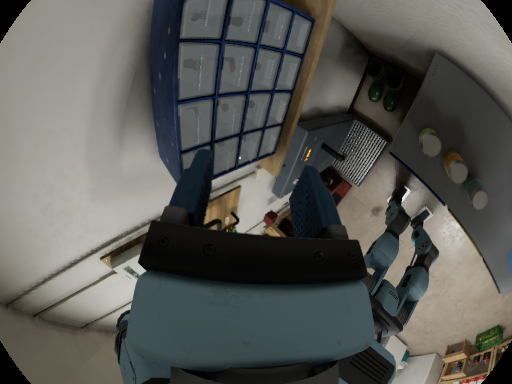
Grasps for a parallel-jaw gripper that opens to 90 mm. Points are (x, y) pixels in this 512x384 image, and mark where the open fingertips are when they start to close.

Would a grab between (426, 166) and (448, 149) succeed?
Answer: No

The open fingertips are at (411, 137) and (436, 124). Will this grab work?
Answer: No

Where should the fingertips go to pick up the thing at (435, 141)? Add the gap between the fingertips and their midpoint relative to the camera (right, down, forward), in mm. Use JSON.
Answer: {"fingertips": [[418, 150], [441, 135]], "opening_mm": 86, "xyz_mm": [460, -130, 296]}

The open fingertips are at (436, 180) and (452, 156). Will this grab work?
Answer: No

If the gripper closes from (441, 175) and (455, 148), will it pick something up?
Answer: No

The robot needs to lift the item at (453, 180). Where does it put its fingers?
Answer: [[445, 177], [466, 159]]

